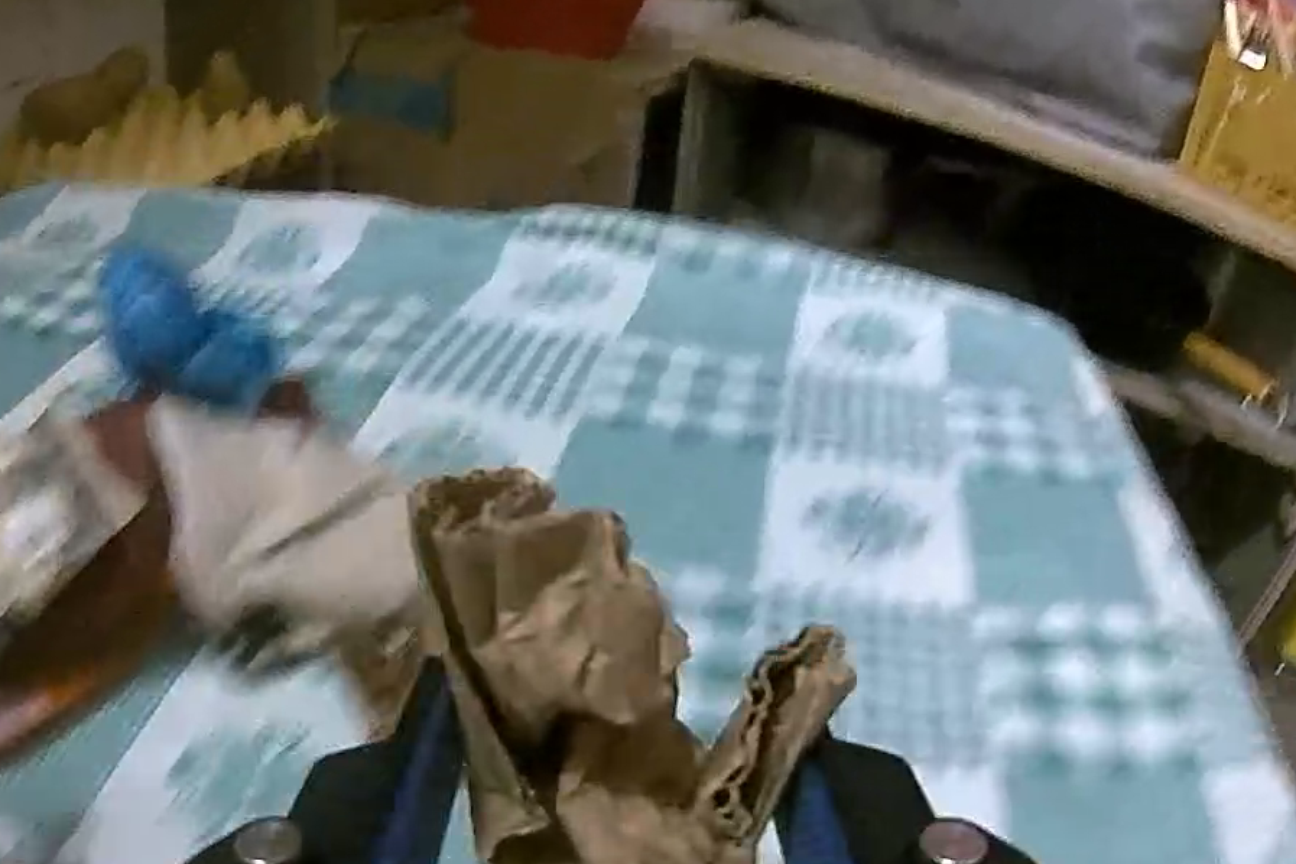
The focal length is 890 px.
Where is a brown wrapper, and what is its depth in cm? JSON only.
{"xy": [630, 828], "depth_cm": 9.6}
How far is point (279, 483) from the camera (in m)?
0.26
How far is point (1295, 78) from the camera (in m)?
0.55
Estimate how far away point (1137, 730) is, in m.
0.24
